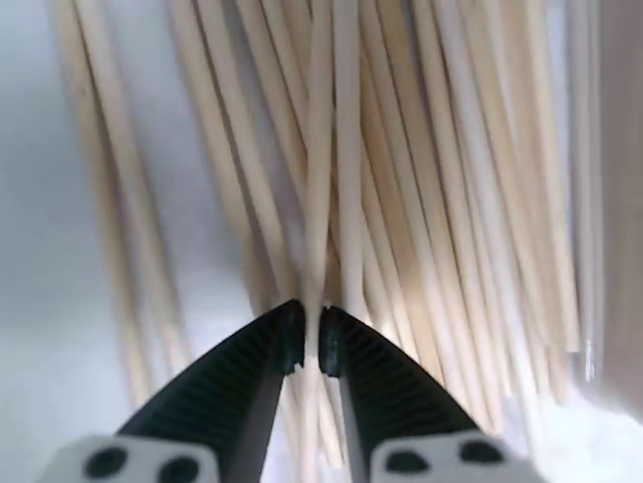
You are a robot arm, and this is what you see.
please estimate depth for the point at 110,138
Measure in cm. Looks like 11.9 cm.
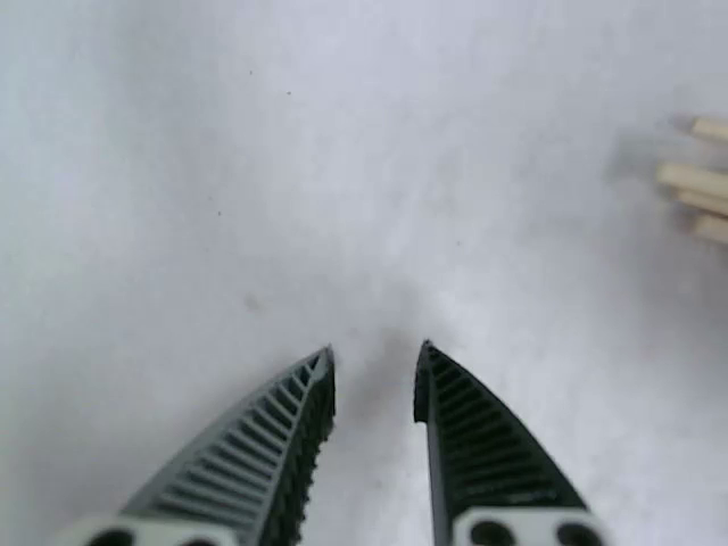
please estimate depth for the point at 621,184
Measure in cm. Looks like 13.8 cm.
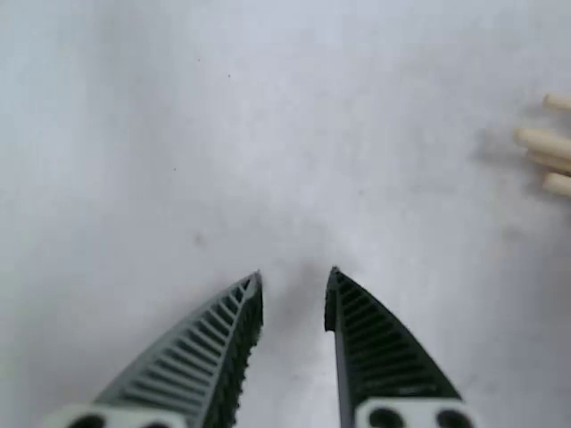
please estimate depth for the point at 21,181
Measure in cm. Looks like 18.8 cm.
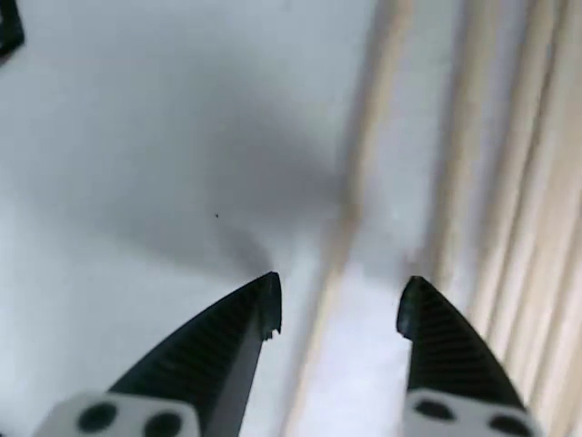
please estimate depth for the point at 143,302
Measure in cm. Looks like 14.4 cm.
